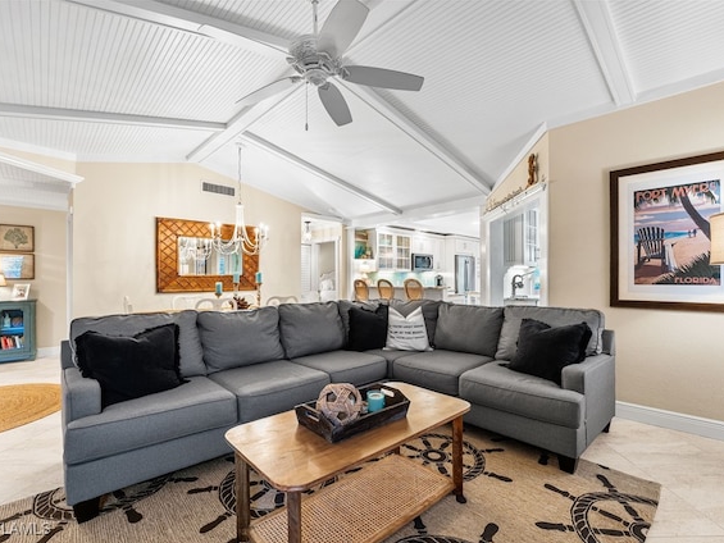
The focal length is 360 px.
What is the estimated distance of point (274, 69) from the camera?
3.30 meters

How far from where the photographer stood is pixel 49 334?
5805mm

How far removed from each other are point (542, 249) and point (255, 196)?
4.97 m

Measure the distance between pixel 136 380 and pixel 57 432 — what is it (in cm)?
148

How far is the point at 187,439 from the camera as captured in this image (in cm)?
207

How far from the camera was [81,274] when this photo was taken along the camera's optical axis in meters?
4.95

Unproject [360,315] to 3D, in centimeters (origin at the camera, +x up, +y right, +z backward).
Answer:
(-43, -1, -348)

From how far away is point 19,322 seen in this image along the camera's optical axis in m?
5.38

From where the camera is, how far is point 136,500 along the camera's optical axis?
6.44ft

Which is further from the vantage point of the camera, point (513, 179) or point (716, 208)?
point (513, 179)

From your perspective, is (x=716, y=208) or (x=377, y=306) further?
(x=377, y=306)

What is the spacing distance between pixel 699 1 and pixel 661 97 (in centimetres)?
82

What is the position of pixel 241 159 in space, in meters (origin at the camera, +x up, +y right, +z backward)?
(1.74, -1.86, -5.65)

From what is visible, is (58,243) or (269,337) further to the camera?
(58,243)

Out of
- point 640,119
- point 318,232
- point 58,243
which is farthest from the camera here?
point 318,232

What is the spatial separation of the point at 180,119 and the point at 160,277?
2.45m

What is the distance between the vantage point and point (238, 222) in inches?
190

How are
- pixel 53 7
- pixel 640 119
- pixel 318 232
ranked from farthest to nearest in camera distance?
pixel 318 232
pixel 640 119
pixel 53 7

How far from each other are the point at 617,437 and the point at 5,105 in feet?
19.7

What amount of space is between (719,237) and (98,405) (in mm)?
3680

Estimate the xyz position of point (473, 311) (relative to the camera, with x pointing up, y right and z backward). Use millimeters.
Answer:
(-381, 1054, -3350)

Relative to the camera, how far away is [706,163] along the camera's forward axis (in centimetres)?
259

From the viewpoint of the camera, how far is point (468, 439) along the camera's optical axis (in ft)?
8.53
